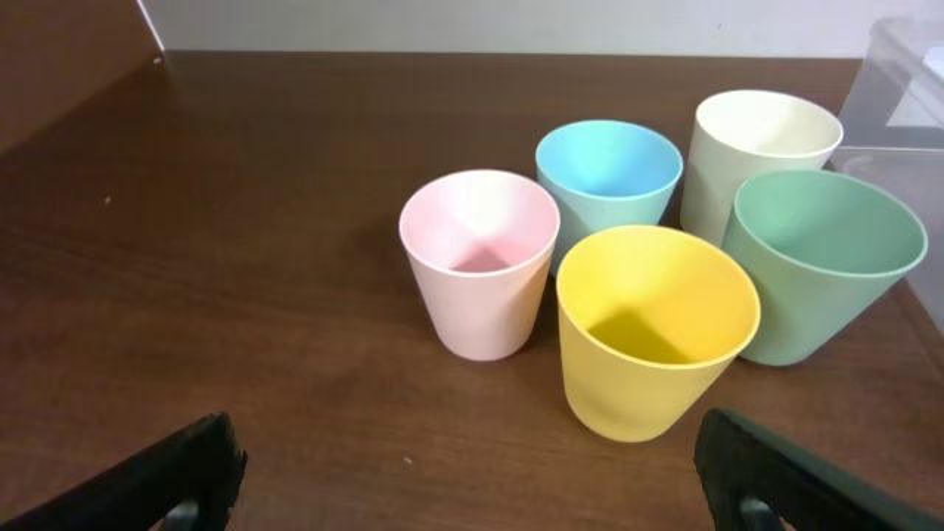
Which vertical rule-of-thirds line is the pale yellow-green cup at <657, 294> nearer to: left or right? Answer: right
Which side of the pale yellow-green cup at <657, 294> is the midpoint between the pink cup at <480, 219> and the pale yellow-green cup at <657, 294>, left or right? Answer: left
Measuring in pixels up from the bottom edge of the photo, is the pale yellow-green cup at <657, 294> at a lesser height than the blue cup at <608, 161>? Answer: yes
